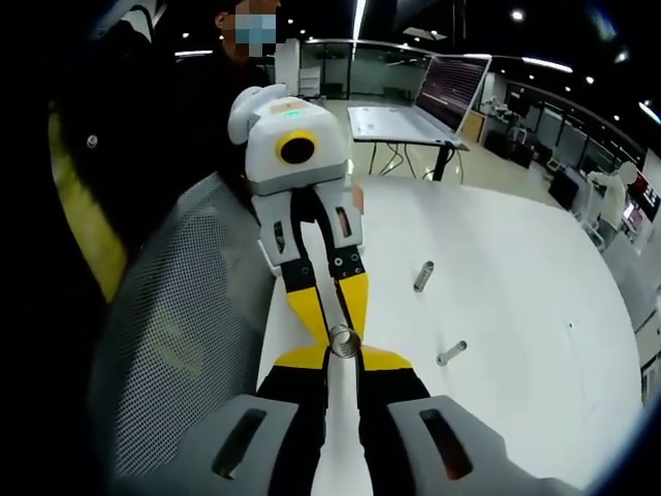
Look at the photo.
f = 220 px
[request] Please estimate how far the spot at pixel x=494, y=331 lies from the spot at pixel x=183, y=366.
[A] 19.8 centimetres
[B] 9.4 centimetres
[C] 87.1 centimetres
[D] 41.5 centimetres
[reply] D
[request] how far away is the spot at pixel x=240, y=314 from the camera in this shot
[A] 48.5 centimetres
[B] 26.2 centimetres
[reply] B
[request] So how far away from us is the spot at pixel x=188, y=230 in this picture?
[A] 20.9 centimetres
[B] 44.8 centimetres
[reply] A
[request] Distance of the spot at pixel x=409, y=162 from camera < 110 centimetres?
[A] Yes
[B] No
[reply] B
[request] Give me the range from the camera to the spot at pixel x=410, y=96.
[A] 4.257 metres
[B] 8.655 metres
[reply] A
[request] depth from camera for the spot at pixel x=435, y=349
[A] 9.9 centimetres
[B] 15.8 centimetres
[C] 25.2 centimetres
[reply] C
